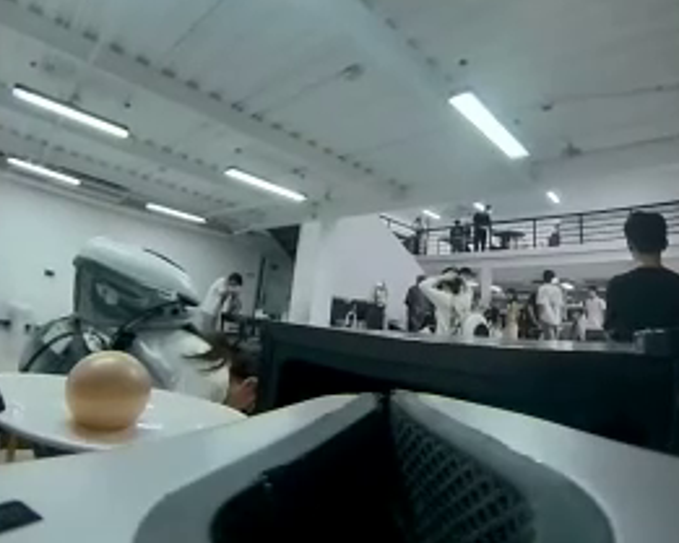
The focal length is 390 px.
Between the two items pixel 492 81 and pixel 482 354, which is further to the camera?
pixel 492 81

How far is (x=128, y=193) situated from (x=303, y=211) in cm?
290.6

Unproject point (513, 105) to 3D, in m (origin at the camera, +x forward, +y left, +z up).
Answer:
(3.057, -1.571, 1.466)

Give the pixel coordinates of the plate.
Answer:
(170, 414)

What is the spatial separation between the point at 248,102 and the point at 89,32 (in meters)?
1.594

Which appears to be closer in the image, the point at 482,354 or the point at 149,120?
the point at 482,354

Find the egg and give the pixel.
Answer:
[107,385]

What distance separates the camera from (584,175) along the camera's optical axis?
144.37 inches

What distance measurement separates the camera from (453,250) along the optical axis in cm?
468.2

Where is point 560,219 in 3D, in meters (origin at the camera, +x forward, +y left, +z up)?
(4.012, -2.528, 0.525)

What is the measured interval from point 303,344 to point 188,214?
6.126 m

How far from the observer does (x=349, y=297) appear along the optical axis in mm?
5187

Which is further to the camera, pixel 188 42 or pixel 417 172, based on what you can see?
pixel 417 172

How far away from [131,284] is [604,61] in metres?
3.258

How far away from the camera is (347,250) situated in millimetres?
5277

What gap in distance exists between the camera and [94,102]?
383.8cm

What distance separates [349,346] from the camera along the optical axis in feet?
1.168

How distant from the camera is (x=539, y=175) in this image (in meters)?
3.947

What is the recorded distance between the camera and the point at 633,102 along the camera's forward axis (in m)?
2.653
